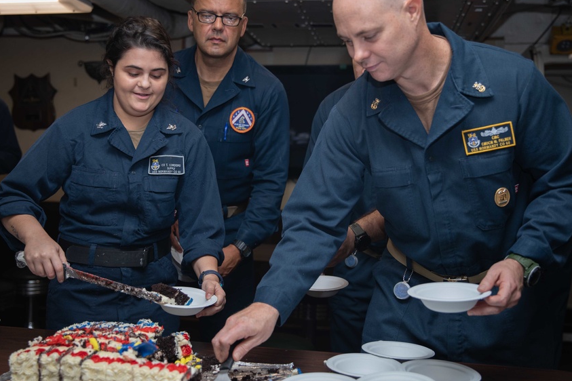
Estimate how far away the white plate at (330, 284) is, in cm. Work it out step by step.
Endpoints: (307, 294), (348, 283)
Actual size ≈ 16.4 cm
Size in pixels = sqrt((348 - 307)^2 + (294 - 283)^2) = 42 px
Focal length ≈ 630 px
Depth = focal length * actual size / size in pixels = 630 * 16.4 / 42 = 246.0 cm
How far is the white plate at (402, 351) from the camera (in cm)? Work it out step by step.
Endpoints: (361, 346), (434, 355)
Actual size ≈ 20.4 cm
Size in pixels = sqrt((434 - 361)^2 + (355 - 346)^2) = 74 px
Depth = focal length * actual size / size in pixels = 630 * 20.4 / 74 = 173.7 cm
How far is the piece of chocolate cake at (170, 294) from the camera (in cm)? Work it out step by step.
Endpoints: (155, 284), (189, 304)
Actual size ≈ 11.6 cm
Size in pixels = sqrt((189 - 155)^2 + (304 - 284)^2) = 39 px
Depth = focal length * actual size / size in pixels = 630 * 11.6 / 39 = 187.4 cm
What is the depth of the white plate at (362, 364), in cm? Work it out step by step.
Endpoints: (325, 365), (400, 365)
Actual size ≈ 19.6 cm
Size in pixels = 400 - 325 = 75 px
Depth = focal length * actual size / size in pixels = 630 * 19.6 / 75 = 164.6 cm
